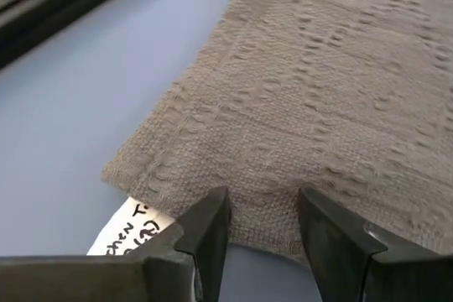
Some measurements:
> Sideways move to line up with the white tag @ (x=132, y=230), please. (Unit: m) Use signs: + is right.
-0.052
